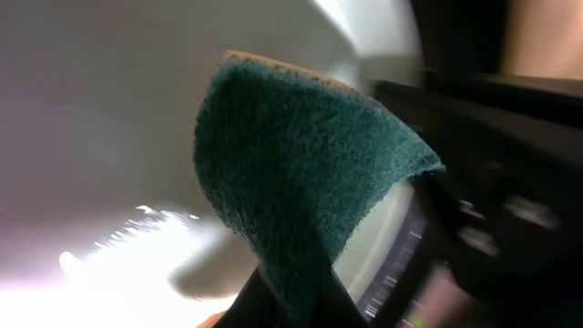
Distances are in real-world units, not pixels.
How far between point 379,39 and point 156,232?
0.370 ft

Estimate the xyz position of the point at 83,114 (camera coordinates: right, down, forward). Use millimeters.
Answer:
(-54, -13, 76)

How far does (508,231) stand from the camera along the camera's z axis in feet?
0.250

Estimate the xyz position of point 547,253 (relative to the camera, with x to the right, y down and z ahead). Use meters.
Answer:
(0.061, 0.021, 0.070)

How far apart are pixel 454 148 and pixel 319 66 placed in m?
0.055

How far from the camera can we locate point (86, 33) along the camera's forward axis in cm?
7.0

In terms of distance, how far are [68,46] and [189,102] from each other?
3.1 centimetres

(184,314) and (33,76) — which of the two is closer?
(33,76)

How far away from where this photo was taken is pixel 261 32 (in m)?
0.094

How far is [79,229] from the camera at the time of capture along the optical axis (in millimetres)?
86

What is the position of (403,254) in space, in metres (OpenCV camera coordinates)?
(0.070, 0.058, 0.189)

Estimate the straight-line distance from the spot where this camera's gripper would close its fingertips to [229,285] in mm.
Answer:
44

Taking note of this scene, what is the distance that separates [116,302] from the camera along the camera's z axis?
0.100m

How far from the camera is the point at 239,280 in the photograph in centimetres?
12.8

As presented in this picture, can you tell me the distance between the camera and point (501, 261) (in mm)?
80

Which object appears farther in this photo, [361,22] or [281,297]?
[361,22]

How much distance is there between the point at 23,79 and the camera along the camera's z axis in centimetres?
6.7

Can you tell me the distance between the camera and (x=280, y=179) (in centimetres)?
6.8

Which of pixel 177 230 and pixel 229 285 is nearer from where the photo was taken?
pixel 177 230

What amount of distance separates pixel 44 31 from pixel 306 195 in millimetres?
70

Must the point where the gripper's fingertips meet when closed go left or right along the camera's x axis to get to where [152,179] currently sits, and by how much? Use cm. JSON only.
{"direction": "left", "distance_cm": 4.3}

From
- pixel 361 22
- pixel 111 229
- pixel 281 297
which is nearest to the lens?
pixel 281 297

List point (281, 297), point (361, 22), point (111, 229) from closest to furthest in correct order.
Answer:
point (281, 297), point (111, 229), point (361, 22)

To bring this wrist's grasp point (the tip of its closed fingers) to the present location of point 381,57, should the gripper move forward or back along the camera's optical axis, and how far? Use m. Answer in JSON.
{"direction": "forward", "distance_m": 0.030}

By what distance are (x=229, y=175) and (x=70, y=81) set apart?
46 millimetres

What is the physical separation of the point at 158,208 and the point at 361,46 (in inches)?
3.79

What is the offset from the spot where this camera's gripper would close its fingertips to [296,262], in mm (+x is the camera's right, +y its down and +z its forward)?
(2, -11, -27)
